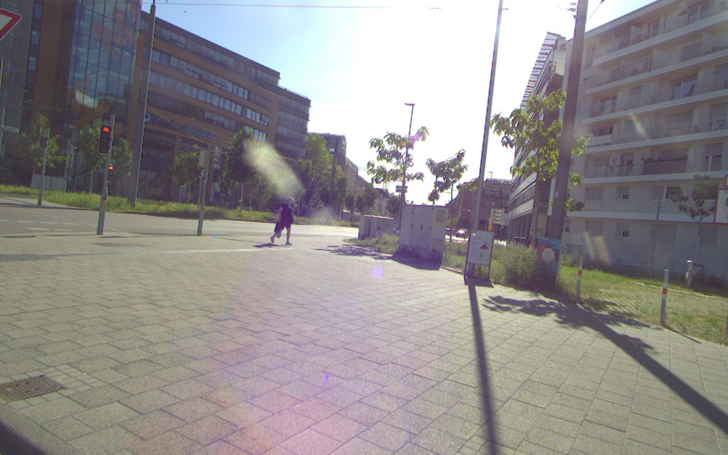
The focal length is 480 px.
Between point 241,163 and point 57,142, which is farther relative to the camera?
point 57,142

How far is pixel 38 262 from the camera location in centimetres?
843

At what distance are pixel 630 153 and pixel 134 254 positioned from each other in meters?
41.0

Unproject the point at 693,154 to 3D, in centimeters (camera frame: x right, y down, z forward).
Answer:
(2421, -512, 3447)

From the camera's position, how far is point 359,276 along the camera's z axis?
10.7m

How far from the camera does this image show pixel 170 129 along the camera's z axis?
7627cm

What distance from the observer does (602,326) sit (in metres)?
7.68

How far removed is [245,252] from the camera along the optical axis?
1341 centimetres

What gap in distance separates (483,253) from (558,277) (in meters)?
2.06

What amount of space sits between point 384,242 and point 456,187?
10977 mm

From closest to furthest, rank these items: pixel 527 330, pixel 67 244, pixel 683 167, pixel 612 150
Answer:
pixel 527 330 < pixel 67 244 < pixel 683 167 < pixel 612 150

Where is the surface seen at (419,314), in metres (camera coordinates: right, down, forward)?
(0.85, 1.25, 7.21)

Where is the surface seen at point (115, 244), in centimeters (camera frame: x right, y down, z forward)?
(-633, 42, 1248)

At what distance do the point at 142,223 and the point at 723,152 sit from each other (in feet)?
121

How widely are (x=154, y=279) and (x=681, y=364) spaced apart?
7.57 m

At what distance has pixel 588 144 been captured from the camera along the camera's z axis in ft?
46.8

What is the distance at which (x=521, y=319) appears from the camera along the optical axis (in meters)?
7.60

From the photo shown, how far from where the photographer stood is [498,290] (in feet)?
35.5

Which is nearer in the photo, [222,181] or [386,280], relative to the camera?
[386,280]

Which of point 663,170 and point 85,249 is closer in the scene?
point 85,249

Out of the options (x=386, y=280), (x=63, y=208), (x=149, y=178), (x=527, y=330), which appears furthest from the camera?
(x=149, y=178)

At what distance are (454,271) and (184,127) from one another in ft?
242

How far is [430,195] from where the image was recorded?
31906mm
